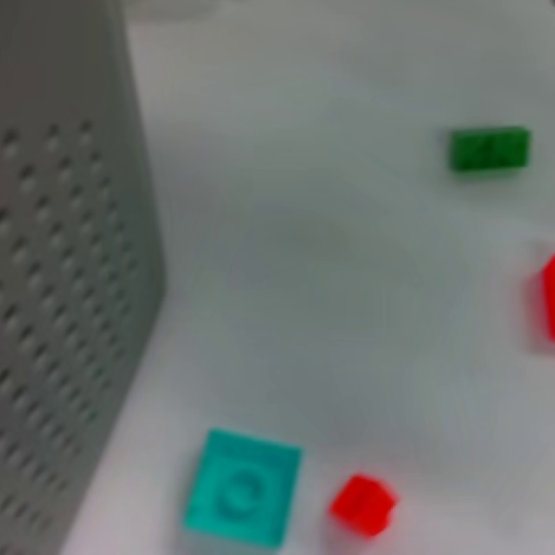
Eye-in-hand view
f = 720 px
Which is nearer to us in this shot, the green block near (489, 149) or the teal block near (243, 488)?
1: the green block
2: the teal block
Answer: 2
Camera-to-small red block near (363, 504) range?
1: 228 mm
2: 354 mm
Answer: 1
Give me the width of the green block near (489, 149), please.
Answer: 18 mm
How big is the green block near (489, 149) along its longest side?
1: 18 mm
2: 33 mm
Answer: 2
